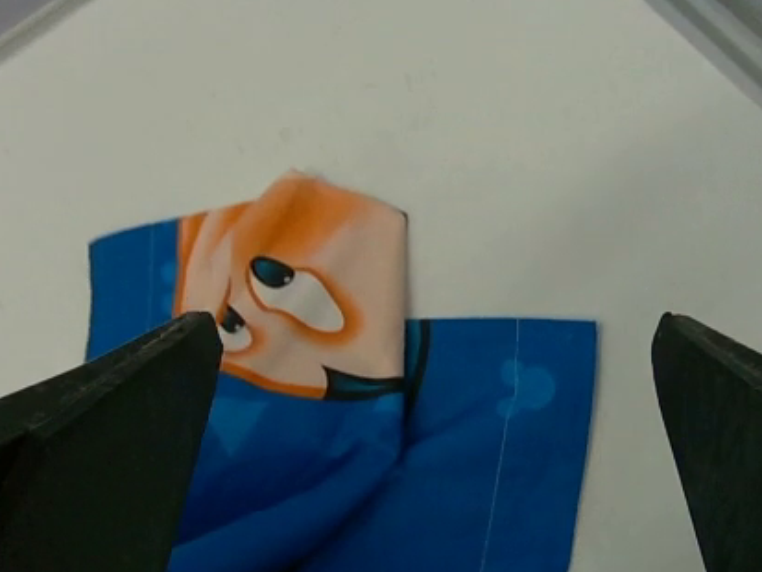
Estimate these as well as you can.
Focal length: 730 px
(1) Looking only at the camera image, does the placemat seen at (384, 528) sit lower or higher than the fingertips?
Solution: lower
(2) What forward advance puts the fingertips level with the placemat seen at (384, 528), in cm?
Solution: approx. 4.6cm
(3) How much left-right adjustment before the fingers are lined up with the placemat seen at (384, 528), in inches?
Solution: 0.9in left
